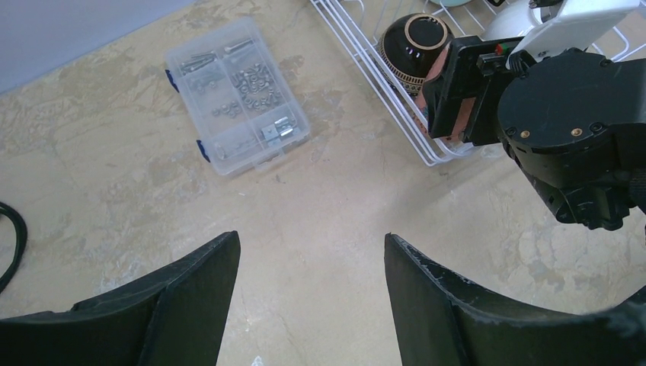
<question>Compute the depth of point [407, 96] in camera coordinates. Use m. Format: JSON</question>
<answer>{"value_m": 0.368}</answer>
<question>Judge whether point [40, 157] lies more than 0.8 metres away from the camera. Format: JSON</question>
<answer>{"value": false}</answer>
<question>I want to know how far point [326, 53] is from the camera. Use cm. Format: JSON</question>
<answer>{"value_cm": 50.3}</answer>
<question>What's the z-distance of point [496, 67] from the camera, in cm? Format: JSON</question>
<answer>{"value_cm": 24.7}</answer>
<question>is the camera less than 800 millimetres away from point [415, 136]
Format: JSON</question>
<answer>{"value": true}</answer>
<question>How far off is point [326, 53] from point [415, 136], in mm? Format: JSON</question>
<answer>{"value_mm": 197}</answer>
